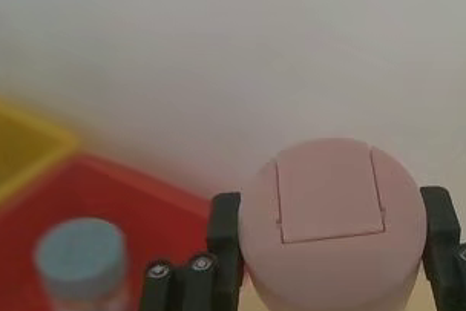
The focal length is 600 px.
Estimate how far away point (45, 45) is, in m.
0.477
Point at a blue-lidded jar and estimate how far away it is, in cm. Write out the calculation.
Pixel: (82, 258)
Opposite edges: (51, 300), (126, 275)
Span in pixels = sqrt((126 - 51)^2 + (300 - 275)^2) = 79 px
True span ≈ 4.3 cm
Distance = focal length * true span / span in pixels = 600 * 4.3 / 79 = 32.7 cm
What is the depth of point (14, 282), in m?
0.412
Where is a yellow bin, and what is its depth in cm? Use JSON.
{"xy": [23, 146], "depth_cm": 47.9}
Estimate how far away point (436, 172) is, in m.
0.370
